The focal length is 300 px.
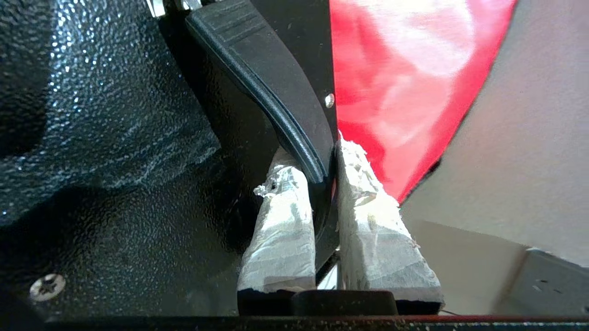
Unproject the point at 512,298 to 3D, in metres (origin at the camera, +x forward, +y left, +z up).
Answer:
(0.374, -0.276, -0.168)

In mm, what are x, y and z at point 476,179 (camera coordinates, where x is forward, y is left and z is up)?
(339, -207, -14)

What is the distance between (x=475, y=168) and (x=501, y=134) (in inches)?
1.88

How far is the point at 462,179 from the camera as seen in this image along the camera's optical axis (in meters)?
0.351

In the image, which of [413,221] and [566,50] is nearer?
[566,50]

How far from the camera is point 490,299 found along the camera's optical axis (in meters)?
0.399

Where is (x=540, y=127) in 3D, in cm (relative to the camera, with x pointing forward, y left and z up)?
(27.8, -23.1, 3.7)

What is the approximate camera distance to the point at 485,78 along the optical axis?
289 mm

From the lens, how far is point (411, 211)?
0.420 metres

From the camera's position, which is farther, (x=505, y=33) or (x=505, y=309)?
(x=505, y=309)

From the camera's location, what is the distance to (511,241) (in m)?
0.344

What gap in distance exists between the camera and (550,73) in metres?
0.255

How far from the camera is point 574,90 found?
25.1cm

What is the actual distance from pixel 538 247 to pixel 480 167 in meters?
0.110

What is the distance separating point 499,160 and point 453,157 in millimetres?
45

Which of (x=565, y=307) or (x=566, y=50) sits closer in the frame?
(x=566, y=50)

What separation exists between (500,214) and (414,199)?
0.101 metres

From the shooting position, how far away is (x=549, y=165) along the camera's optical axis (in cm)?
28.7

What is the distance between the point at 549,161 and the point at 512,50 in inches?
4.48

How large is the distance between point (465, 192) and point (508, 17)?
191mm

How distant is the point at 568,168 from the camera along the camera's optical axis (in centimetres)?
27.9
